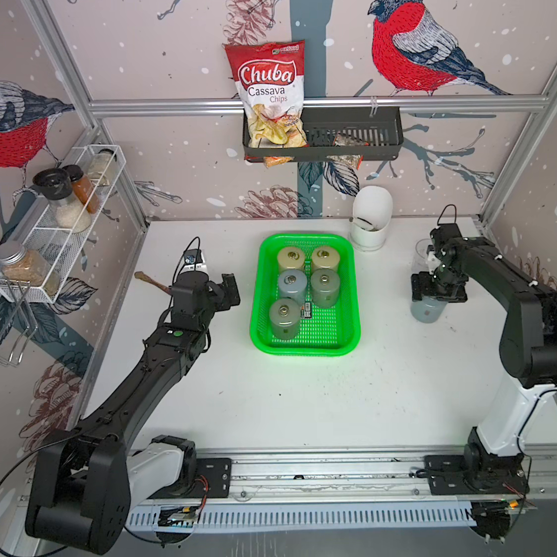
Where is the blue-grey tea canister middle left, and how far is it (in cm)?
(292, 283), 95.0 cm
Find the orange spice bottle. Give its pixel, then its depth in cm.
(82, 186), 76.5 cm
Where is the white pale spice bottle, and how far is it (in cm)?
(100, 167), 86.1 cm
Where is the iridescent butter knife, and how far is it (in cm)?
(138, 274), 109.4 cm
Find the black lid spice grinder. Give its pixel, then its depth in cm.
(68, 212), 74.7 cm
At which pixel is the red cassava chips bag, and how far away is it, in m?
(273, 102), 0.854 m
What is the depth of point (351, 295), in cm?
92.4
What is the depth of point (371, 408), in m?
0.848
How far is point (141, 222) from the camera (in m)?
1.234
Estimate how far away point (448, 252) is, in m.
0.723
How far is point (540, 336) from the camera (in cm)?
51.2
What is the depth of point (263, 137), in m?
0.873
